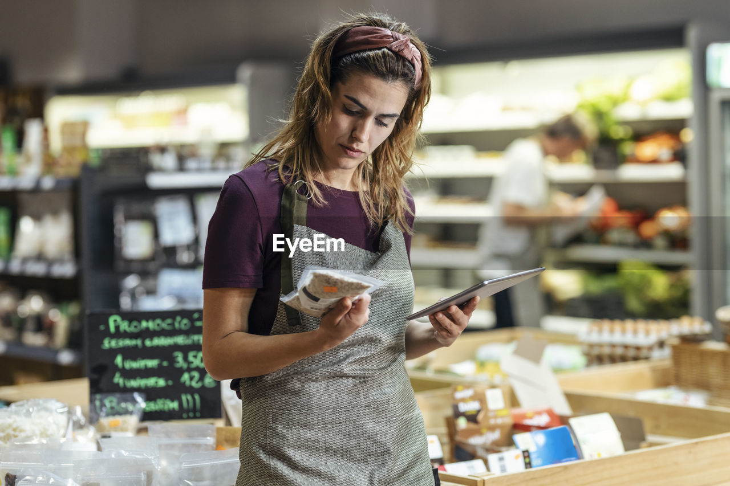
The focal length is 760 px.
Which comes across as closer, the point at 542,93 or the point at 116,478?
the point at 116,478

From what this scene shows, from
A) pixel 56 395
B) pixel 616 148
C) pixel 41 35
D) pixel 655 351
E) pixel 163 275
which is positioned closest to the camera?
pixel 56 395

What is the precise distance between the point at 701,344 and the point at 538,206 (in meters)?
2.44

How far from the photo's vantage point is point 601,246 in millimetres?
5410

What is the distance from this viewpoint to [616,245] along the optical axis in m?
5.35

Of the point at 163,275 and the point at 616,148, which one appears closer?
the point at 163,275

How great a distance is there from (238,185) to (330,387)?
1.20 ft

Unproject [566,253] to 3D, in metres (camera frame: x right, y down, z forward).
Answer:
(1.48, 0.08, 5.57)

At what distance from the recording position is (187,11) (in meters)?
7.64

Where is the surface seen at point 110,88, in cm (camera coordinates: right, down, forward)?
(-254, -154, 754)

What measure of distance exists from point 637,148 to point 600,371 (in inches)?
115

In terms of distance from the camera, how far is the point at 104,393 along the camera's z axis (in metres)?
2.03

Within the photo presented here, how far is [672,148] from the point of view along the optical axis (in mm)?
5055

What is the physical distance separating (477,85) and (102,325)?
198 inches

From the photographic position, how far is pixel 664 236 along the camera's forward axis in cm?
510

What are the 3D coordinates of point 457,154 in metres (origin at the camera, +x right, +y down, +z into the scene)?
(0.74, -0.72, 6.08)

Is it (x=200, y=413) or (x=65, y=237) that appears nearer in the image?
(x=200, y=413)

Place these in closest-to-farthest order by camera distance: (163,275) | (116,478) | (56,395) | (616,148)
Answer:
(116,478) < (56,395) < (163,275) < (616,148)

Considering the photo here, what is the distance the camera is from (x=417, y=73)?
1312 millimetres

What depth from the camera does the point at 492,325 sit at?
4902 mm

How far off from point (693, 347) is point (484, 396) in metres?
1.04

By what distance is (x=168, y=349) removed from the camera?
6.76ft

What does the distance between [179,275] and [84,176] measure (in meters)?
0.75
